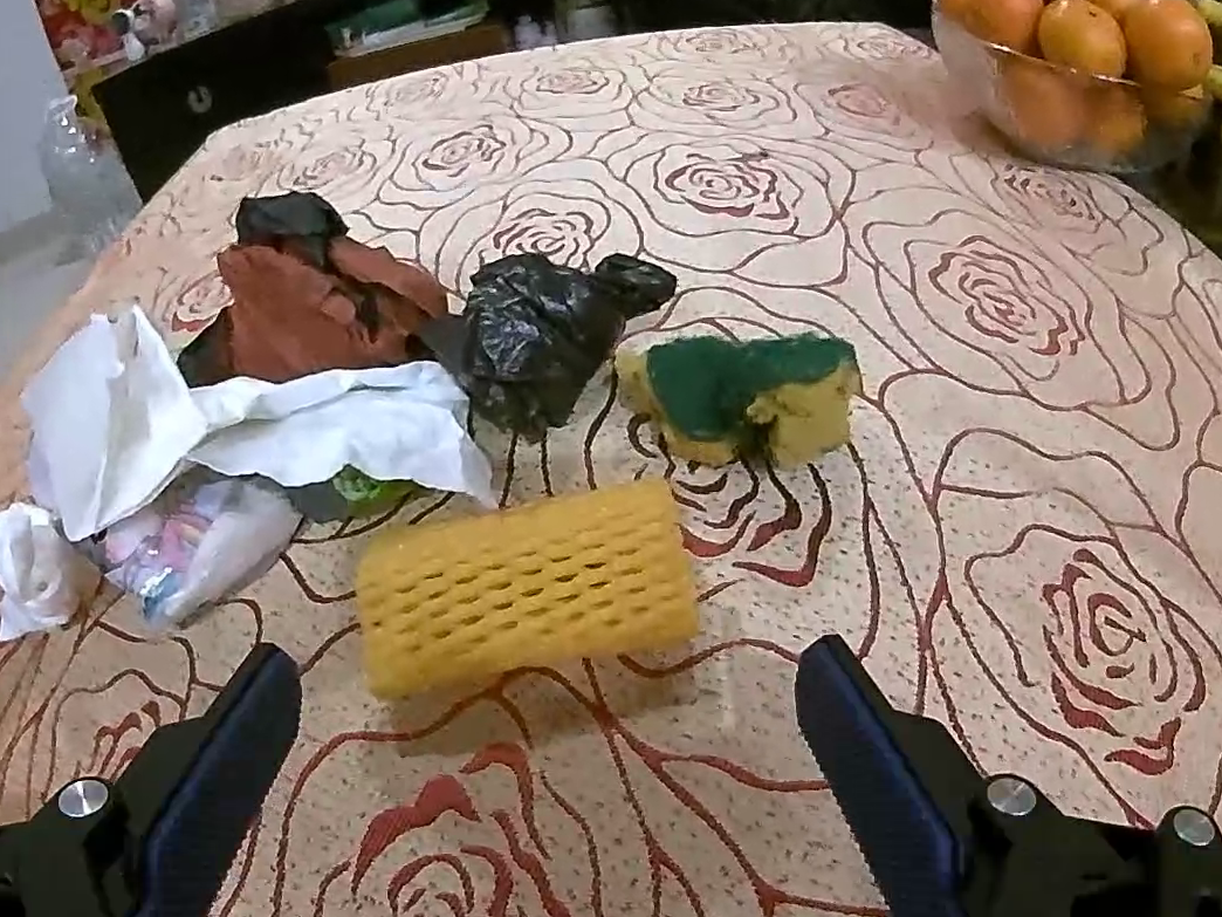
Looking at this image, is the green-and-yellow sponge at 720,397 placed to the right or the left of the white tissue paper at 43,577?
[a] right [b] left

a

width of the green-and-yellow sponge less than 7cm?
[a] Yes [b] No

a

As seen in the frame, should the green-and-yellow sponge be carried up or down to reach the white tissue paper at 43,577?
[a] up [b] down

b

